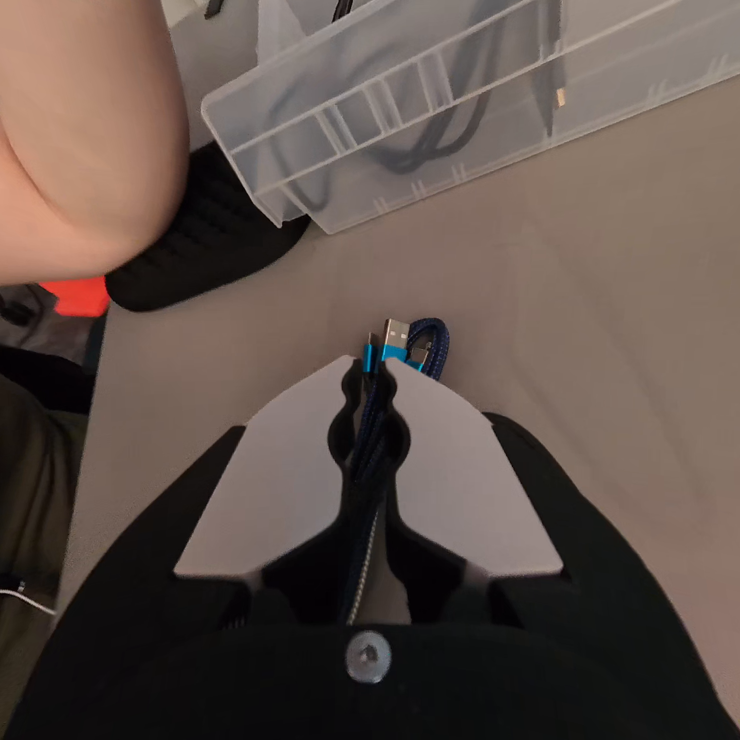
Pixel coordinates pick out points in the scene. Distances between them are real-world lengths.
The Euclidean distance from the spot at pixel (350, 77) to the spot at pixel (204, 395) measures 185 mm.
The distance from the camera to the spot at pixel (708, 358) comes out to 150 mm.
The scene depth at the spot at pixel (350, 77) is 160 mm.
In camera coordinates, the spot at pixel (204, 395) has a depth of 248 mm.
From the look of it, the spot at pixel (515, 314) is 186 mm from the camera.
The distance from the camera to the spot at pixel (516, 450) is 87 mm.
